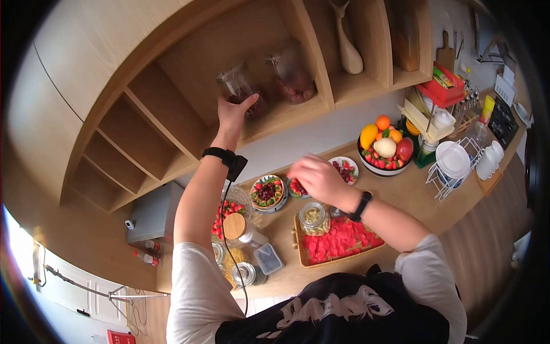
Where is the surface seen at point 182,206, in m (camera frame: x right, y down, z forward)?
(-0.174, 0.077, 0.316)

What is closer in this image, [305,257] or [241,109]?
[241,109]

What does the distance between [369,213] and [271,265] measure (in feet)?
1.59

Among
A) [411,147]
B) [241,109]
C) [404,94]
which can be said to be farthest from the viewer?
[404,94]

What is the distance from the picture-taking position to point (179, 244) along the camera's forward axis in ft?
0.91

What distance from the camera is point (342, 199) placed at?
34.4 centimetres

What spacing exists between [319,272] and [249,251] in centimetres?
32.9

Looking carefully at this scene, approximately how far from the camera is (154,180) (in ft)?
1.82

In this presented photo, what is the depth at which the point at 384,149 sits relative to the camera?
0.52 metres

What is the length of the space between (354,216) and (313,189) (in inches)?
4.45

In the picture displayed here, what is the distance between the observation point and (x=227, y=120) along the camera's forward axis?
397 mm

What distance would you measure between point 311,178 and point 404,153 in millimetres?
420

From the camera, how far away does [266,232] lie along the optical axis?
2.477 feet

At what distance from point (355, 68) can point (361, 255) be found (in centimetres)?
63.9

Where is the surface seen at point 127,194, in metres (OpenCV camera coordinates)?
(-0.656, 0.122, 0.609)

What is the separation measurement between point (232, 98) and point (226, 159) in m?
0.20

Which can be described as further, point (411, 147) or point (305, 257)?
point (305, 257)

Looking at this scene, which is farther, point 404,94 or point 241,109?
point 404,94

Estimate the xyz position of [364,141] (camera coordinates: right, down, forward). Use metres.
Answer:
(0.367, -0.101, 0.610)

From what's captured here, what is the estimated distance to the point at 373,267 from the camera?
0.37 metres

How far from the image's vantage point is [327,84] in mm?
363

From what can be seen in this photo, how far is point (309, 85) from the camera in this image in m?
0.43

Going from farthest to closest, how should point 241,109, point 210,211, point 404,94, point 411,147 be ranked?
point 404,94 > point 411,147 > point 241,109 > point 210,211
